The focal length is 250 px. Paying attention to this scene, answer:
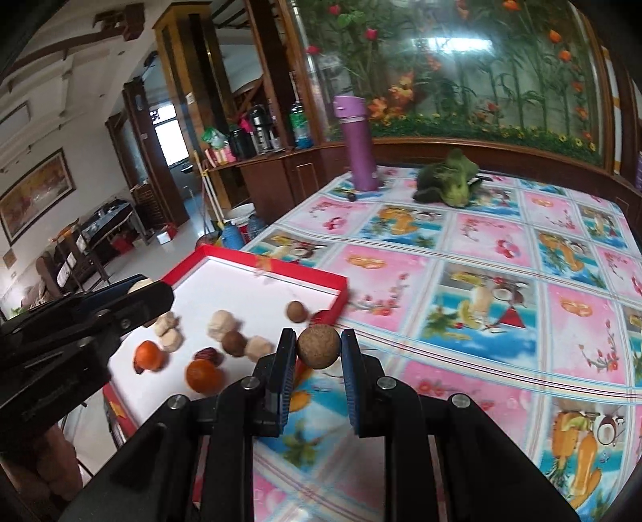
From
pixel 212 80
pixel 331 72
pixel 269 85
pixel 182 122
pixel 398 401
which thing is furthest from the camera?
pixel 182 122

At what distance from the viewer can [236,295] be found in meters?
0.308

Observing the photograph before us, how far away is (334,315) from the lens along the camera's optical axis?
243 mm

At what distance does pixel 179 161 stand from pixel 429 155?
197.72 inches

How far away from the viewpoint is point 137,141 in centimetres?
247.6

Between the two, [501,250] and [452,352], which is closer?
[452,352]

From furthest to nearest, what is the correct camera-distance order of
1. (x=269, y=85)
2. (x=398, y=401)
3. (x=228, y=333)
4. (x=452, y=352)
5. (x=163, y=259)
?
1. (x=163, y=259)
2. (x=269, y=85)
3. (x=228, y=333)
4. (x=452, y=352)
5. (x=398, y=401)

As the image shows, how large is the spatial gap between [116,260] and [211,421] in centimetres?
429.3

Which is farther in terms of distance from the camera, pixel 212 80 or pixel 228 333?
pixel 212 80

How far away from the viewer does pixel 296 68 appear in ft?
3.677

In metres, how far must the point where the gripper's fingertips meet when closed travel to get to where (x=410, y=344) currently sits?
0.120

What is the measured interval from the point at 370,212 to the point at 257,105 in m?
1.715

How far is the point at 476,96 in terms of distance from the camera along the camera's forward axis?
0.815 m

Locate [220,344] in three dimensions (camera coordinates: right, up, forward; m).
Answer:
(-0.105, -0.079, 0.244)

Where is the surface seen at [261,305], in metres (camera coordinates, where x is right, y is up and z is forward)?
(-0.067, -0.040, 0.287)

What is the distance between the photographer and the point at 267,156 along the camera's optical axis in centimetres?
145.1

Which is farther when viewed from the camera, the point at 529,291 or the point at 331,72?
the point at 331,72

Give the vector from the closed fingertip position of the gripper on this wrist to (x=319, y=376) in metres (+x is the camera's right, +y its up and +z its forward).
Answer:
(0.000, -0.056, 0.075)

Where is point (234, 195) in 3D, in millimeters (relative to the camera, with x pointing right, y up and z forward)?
(-752, 689, 2075)

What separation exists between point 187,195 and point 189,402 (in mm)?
4654

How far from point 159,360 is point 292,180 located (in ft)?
4.743

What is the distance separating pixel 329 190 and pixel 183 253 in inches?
93.42

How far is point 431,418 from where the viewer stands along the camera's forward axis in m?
0.061

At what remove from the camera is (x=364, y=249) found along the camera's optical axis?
1.136ft

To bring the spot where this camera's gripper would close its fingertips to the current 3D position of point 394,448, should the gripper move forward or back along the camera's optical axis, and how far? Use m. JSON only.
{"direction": "back", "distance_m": 0.080}

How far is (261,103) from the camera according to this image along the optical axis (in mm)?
1608

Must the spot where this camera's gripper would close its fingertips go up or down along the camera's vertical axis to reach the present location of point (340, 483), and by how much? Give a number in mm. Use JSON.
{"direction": "down", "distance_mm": 110}
